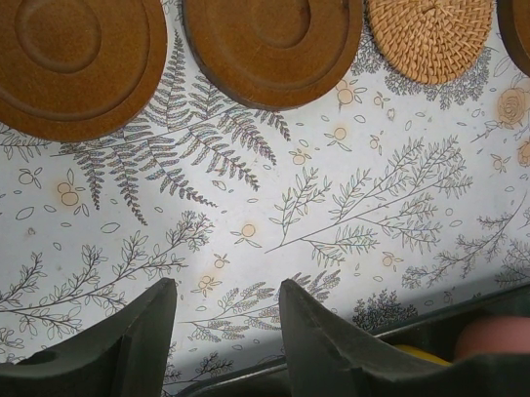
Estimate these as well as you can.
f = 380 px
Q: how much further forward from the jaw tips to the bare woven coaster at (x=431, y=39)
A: 18.2 centimetres.
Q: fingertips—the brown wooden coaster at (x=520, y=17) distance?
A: 28.9 centimetres.
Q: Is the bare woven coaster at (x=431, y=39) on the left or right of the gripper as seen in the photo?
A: Right.
